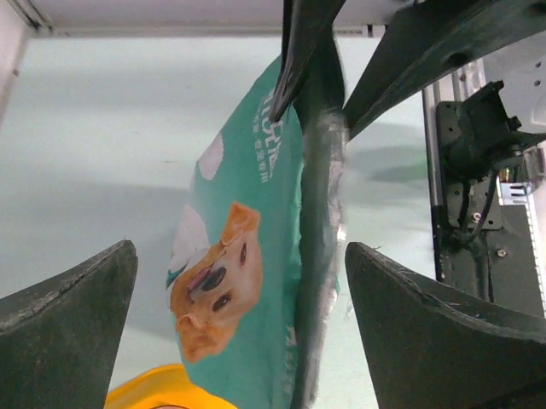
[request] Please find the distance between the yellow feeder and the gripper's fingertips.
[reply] 376 mm
